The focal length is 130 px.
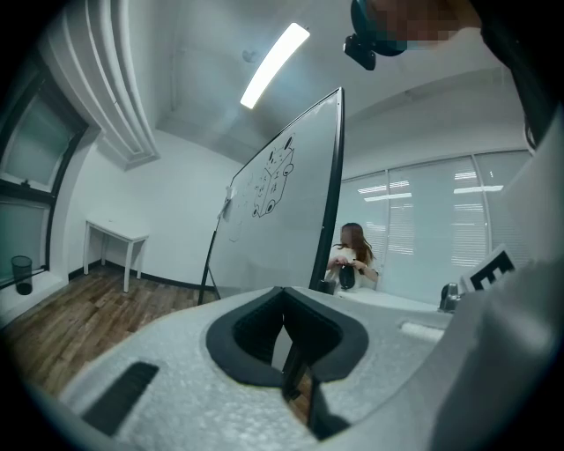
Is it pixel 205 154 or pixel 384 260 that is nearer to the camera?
pixel 384 260

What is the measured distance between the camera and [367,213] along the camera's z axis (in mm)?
1644

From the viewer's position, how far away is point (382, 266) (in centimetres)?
134.3

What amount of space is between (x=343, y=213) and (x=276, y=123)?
7.414 feet

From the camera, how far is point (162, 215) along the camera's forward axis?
5.786ft

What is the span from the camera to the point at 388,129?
1.554 m

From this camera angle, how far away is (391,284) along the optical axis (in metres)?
1.205

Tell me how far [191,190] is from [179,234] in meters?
0.785

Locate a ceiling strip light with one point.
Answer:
(275, 66)

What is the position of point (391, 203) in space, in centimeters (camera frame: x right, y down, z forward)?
(139.5, -25.0, 140.9)

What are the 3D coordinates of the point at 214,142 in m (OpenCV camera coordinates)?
(-1.367, -1.650, 2.285)

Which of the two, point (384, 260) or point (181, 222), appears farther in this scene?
point (181, 222)

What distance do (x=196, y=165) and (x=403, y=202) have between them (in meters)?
3.205

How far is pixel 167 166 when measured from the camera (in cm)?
176.7

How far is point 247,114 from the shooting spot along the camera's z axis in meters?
2.221

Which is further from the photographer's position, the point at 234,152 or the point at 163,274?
the point at 234,152

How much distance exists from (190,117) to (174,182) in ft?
4.816

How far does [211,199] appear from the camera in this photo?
7.248 feet
